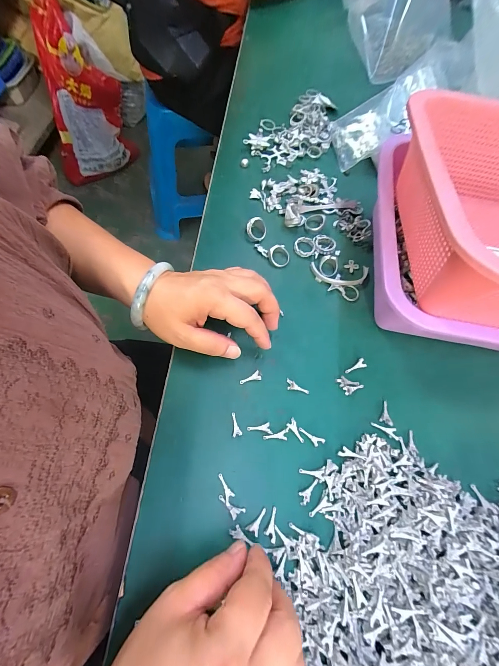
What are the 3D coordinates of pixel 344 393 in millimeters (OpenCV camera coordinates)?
(90, 58, 281)

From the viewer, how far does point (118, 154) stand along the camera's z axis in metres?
1.202

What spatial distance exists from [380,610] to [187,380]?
219 millimetres

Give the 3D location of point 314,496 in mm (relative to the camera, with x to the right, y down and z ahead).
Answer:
(53, 137, 245)

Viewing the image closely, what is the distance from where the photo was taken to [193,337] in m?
0.240

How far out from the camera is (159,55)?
0.579 metres

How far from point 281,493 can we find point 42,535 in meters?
0.172

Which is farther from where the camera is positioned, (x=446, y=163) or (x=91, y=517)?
(x=446, y=163)

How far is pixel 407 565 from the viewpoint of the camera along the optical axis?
0.738ft

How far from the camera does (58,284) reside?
0.603ft

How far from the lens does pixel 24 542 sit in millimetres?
133

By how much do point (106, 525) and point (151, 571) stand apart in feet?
0.167

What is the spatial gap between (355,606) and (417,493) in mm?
95

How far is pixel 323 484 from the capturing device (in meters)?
0.248

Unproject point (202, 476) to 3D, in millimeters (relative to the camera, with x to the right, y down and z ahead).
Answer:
(-41, 121, 240)

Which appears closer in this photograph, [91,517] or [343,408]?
[91,517]

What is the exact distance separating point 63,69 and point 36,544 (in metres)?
1.570

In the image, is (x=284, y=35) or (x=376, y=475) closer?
(x=376, y=475)

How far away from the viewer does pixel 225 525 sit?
23.1 centimetres

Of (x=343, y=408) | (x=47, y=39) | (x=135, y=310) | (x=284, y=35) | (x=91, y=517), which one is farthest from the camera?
(x=47, y=39)

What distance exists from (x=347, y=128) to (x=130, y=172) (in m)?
1.205

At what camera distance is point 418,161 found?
28.9cm

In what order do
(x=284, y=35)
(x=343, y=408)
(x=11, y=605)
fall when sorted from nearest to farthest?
(x=11, y=605), (x=343, y=408), (x=284, y=35)
